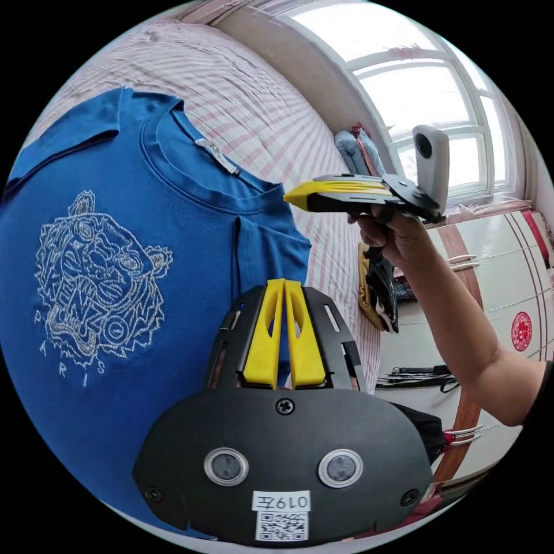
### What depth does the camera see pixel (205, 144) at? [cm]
Maybe 17.5 centimetres.

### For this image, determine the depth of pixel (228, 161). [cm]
The depth is 20.8 centimetres.

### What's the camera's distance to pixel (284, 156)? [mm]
347 millimetres or so.

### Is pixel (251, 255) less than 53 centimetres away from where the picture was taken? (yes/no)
yes

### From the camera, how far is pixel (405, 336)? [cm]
Depth: 118.5 centimetres.

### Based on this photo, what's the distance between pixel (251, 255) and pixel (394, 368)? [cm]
About 160.9 centimetres, straight-line.

